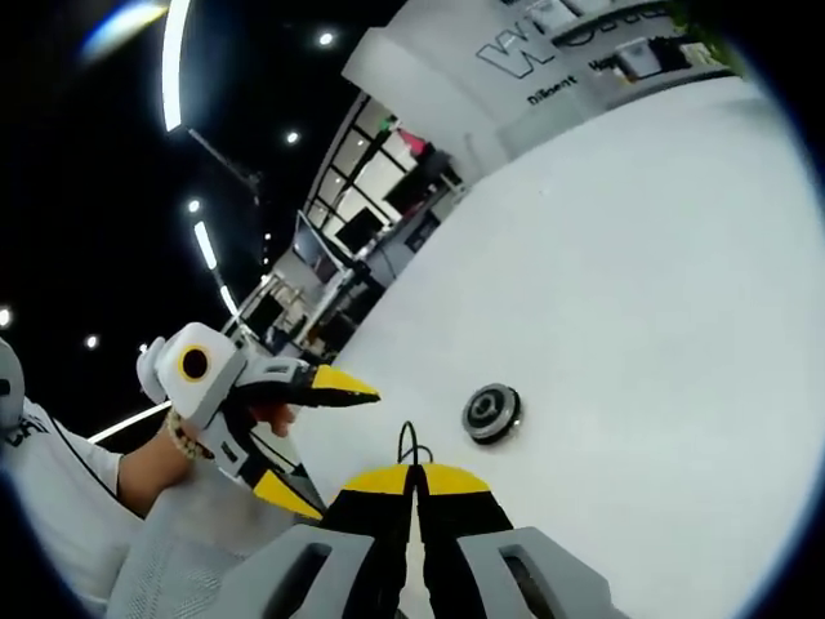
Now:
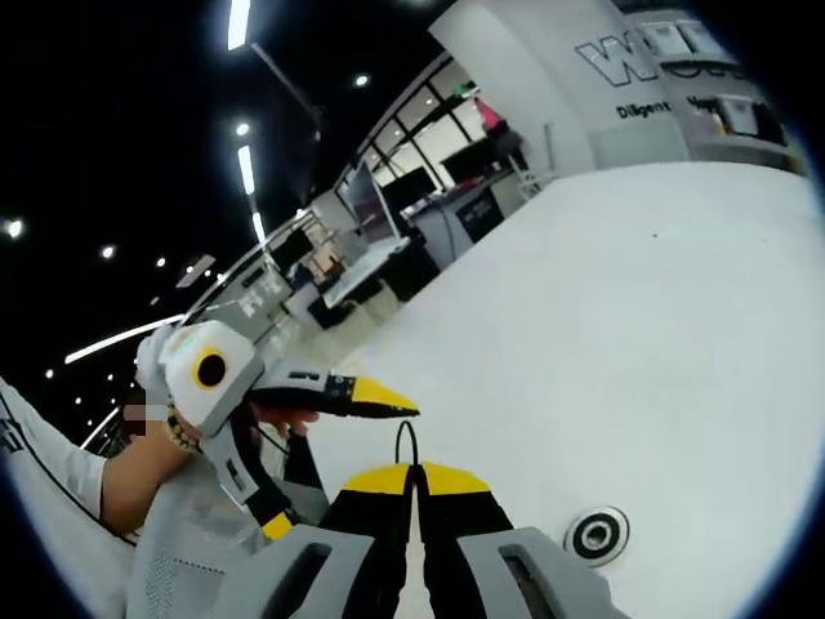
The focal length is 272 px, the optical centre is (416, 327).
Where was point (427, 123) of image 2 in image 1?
[363, 164]
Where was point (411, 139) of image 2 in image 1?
[352, 184]
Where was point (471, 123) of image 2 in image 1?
[403, 155]
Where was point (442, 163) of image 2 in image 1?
[385, 199]
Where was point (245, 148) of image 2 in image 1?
[200, 224]
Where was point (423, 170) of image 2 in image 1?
[368, 210]
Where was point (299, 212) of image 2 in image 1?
[264, 278]
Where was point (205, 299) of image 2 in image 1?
hidden
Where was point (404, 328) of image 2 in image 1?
[360, 341]
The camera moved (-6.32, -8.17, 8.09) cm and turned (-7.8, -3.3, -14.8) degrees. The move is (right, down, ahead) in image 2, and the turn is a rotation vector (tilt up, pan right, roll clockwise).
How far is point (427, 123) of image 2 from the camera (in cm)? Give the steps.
Same point in image 1: (363, 164)
Lens distortion: too large to triangulate
Depth ≈ 287.4 cm
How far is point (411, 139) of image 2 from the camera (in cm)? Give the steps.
Same point in image 1: (352, 184)
Lens distortion: too large to triangulate
Depth ≈ 324.7 cm
